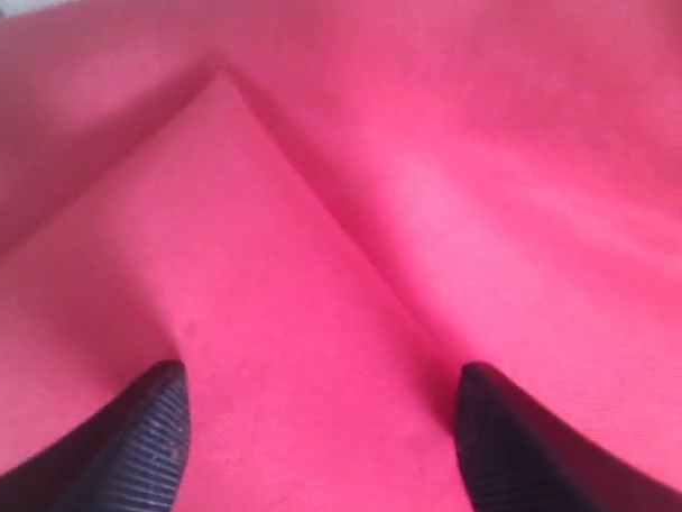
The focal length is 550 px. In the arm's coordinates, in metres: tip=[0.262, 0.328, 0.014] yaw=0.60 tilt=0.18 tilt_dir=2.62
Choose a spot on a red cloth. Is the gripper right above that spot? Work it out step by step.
Red cloth: pixel (329, 202)
Going straight down, the gripper lands at: (331, 368)
Gap right in the image ≈ -0.002 m
Gap up in the image ≈ 0.040 m
Image right, in the arm's axes = (cos(yaw), sin(yaw)) = (cos(0.60), sin(0.60)) = (0.825, 0.565)
Image up, in the arm's axes = (-sin(yaw), cos(yaw)) = (-0.565, 0.825)
Move = gap right × image right + gap up × image up = -0.002 × (0.825, 0.565) + 0.040 × (-0.565, 0.825) = (-0.024, 0.032) m
Target = tip + move = (0.262, 0.328) + (-0.024, 0.032) = (0.238, 0.360) m
Distance to move = √((-0.024)² + 0.032²) = 0.040 m
Lined up (within 0.02 m)? 0.040 ≥ 0.02, so no
